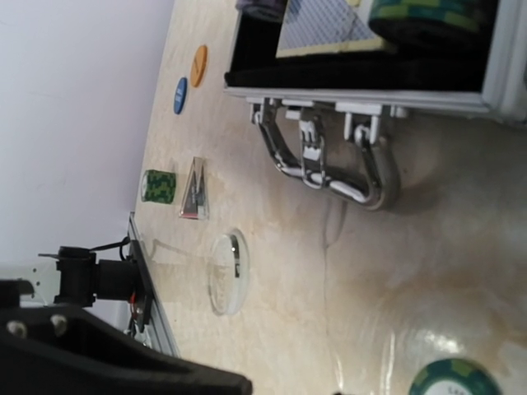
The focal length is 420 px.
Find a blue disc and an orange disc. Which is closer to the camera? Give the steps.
Blue disc: at (179, 96), depth ≈ 52.6 cm
Orange disc: at (200, 59), depth ≈ 45.9 cm
Compare the depths: 45.9 < 52.6
Closer to the camera: orange disc
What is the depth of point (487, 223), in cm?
12.3
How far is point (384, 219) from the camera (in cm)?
16.8
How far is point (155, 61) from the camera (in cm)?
74.0
